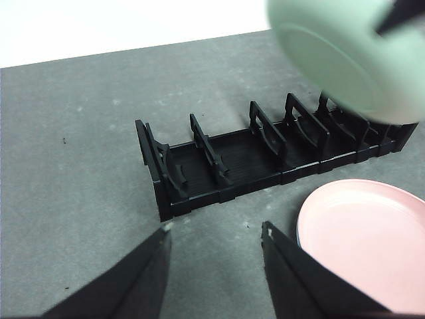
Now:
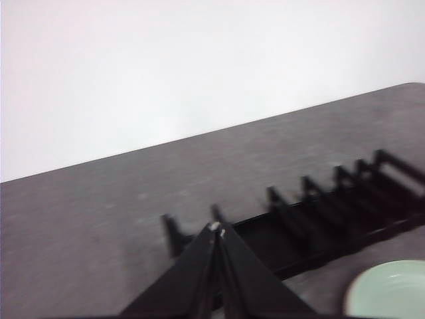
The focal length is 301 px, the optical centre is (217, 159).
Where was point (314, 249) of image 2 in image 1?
[287, 165]
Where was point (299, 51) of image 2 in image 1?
out of view
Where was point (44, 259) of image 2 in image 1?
[10, 157]
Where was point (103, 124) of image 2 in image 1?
[71, 17]
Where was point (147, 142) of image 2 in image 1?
[122, 44]
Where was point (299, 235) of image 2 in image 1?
[274, 151]
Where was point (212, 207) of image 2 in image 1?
[189, 117]
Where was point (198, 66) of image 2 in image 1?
out of view
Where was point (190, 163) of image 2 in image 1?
[169, 72]
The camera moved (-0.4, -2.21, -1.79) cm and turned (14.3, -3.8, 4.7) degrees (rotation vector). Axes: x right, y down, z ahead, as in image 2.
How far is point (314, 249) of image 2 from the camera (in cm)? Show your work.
Match in image 1: (287, 165)
Lens distortion: small
With the camera's turn undone = (287, 165) rotated by (-14.3, 3.8, -4.7) degrees = (315, 236)
Parallax in y = 236 - 249 = -13 px
Pixels from centre = 236 - 159 = 77 px
Depth = (focal length * move down - pixels from centre * move ahead) / parallax = (301 * (-2.21) - 77 * (-1.79)) / (-13) = (-665.21 - (-137.83)) / (-13) = -527.38 / (-13) = 40.6 cm
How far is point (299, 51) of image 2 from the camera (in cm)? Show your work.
Match in image 1: out of view, so can't triangulate
Estimated depth: about 79.8 cm
